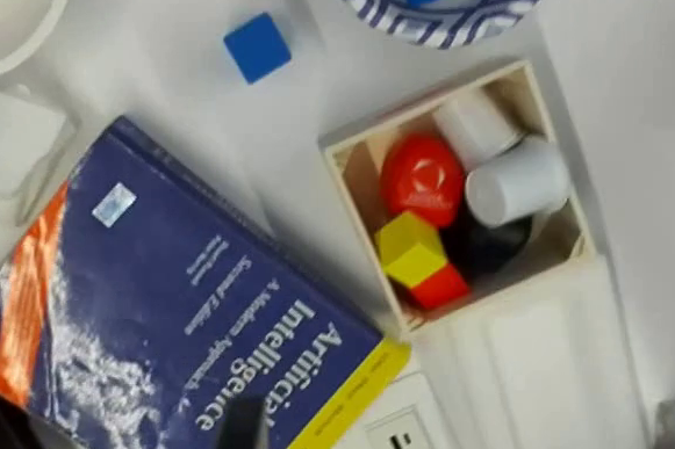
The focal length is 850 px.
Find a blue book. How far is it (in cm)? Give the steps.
Position in the image: (149, 312)
Opposite edges: (90, 448), (264, 235)
Size in the image = sqrt((264 - 90)^2 + (448 - 235)^2) = 275 px
Real size ≈ 18.4 cm
Distance from the camera = focal length * real size / size in the image = 850 * 18.4 / 275 = 56.9 cm
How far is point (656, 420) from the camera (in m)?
0.661
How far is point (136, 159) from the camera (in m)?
0.526
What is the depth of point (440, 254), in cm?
53.2
